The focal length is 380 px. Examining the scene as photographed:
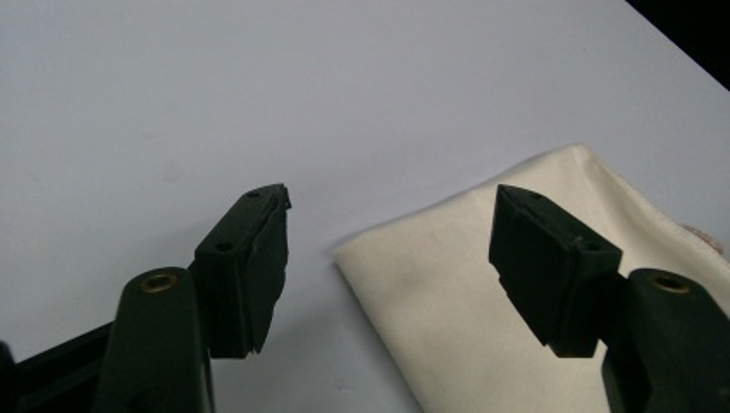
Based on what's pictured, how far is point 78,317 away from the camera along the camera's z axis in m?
0.11

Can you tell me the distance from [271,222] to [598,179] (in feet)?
0.63

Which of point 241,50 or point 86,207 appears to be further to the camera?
point 241,50

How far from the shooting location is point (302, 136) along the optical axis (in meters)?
0.16

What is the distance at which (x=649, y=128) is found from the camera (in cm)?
24.6

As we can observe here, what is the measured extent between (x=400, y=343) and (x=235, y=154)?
0.10 metres

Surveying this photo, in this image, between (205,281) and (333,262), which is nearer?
(205,281)

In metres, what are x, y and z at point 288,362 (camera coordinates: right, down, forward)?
(-0.024, 0.049, 0.118)

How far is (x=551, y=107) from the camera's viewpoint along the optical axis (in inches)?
8.93

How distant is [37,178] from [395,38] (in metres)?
0.18

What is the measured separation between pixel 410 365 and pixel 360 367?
17 mm

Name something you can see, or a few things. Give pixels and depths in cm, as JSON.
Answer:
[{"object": "cloth", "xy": [431, 291], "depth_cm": 14.3}]

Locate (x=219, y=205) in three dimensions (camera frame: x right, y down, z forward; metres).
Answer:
(-0.054, 0.000, 0.138)

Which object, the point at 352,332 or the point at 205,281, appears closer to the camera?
the point at 205,281

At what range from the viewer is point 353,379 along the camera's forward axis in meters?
0.12

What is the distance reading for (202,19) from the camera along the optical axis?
0.18 meters

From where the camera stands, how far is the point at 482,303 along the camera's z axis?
5.74 inches

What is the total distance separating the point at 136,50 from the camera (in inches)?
6.48
